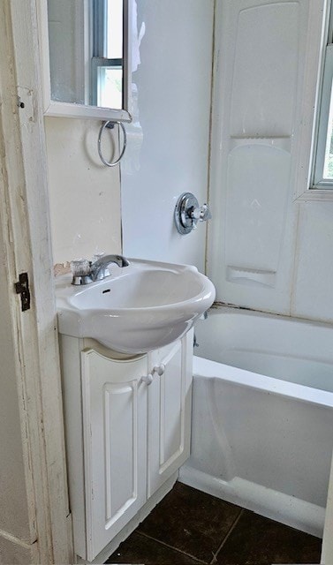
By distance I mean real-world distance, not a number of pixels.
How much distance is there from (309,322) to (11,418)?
5.08ft

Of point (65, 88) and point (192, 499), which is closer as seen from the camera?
point (65, 88)

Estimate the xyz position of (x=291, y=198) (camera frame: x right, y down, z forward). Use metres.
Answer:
(0.59, -0.40, 2.24)

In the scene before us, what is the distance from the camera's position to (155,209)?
1.98 meters

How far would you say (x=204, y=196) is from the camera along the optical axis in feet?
7.97

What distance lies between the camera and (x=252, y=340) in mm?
2424

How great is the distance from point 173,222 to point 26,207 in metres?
1.11

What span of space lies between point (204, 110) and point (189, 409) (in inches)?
55.9

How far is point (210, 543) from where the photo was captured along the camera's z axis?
1.57 metres

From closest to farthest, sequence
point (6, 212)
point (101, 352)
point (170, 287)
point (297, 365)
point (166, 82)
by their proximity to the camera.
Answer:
point (6, 212)
point (101, 352)
point (170, 287)
point (166, 82)
point (297, 365)

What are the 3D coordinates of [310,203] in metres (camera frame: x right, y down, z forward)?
(0.67, -0.37, 2.20)

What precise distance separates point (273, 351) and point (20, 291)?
1566mm

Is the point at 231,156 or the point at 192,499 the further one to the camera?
the point at 231,156

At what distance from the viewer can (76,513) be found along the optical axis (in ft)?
4.43

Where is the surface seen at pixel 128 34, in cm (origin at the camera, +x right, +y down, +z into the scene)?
(-12, -81, 155)

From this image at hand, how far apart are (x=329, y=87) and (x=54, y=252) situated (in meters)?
1.49

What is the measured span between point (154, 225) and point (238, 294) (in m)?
0.74

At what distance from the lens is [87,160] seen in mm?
1575

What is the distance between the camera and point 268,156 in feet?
7.42

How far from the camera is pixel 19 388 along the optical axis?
3.91ft

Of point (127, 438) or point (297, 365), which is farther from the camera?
point (297, 365)

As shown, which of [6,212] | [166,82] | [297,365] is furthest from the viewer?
[297,365]

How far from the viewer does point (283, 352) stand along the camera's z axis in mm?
2359
